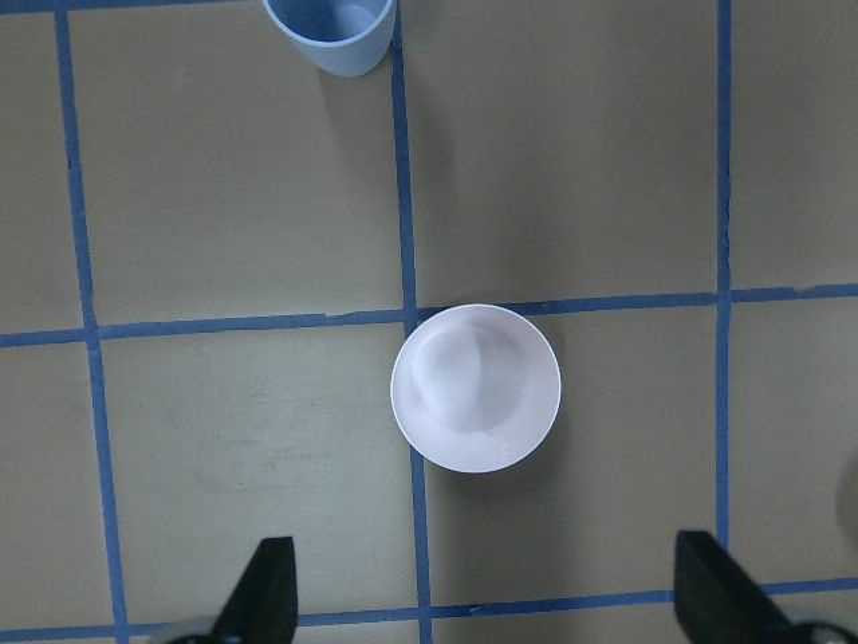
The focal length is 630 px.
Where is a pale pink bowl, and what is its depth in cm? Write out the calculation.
Location: (475, 387)
Edges: (390, 388), (561, 388)
Size in pixels = 561 - 390 = 171 px
Physical size: about 12.0 cm
Distance from the camera = focal length * physical size / size in pixels = 630 * 12.0 / 171 = 44.2 cm
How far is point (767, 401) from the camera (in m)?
0.49
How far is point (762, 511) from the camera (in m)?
0.50
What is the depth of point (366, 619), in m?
0.50
